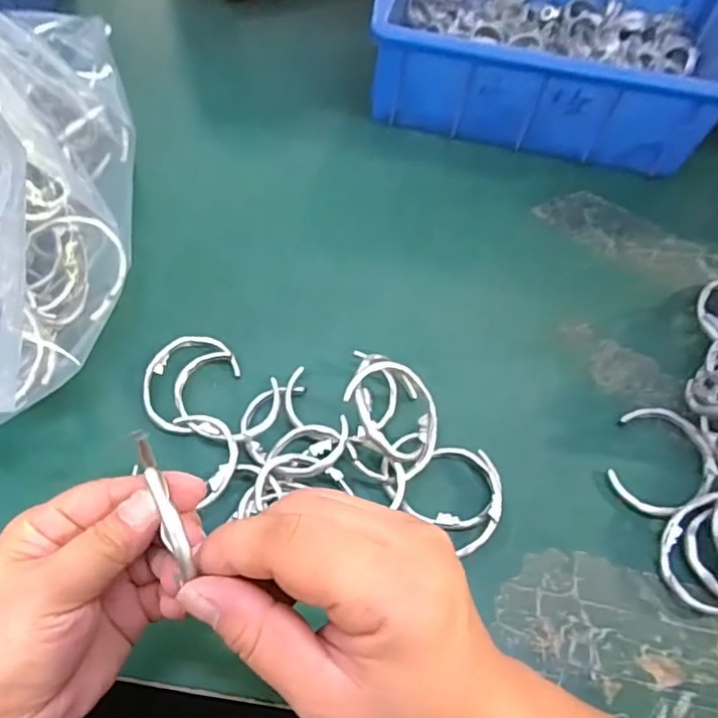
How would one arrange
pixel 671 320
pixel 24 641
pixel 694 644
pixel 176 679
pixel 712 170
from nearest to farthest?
pixel 24 641 → pixel 176 679 → pixel 694 644 → pixel 671 320 → pixel 712 170

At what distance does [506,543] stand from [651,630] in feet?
0.272

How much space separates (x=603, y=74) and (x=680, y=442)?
236 millimetres

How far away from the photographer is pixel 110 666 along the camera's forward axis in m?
0.219

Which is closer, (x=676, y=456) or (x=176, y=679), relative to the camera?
(x=176, y=679)

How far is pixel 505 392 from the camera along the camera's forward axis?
39.8cm

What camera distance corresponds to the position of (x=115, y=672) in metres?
0.221

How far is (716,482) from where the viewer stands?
1.236 feet

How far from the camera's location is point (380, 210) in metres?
0.466

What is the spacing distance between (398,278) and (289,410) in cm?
12.7

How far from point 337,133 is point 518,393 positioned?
0.244 metres

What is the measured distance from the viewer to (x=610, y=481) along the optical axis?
375mm

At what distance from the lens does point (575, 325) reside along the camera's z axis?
1.425 ft

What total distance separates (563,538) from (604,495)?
0.121ft

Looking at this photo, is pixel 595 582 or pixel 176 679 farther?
pixel 595 582

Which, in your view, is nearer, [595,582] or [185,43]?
[595,582]

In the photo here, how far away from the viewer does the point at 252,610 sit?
0.170m

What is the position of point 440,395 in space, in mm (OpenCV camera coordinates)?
(48, 26, 396)

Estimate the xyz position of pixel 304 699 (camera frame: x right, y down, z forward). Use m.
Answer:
(-0.016, 0.101, 0.167)

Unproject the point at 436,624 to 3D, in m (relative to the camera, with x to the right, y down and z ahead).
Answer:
(0.021, 0.071, 0.160)

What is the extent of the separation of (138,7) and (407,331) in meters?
0.372

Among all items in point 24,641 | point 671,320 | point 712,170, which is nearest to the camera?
point 24,641

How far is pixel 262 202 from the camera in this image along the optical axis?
0.455 meters
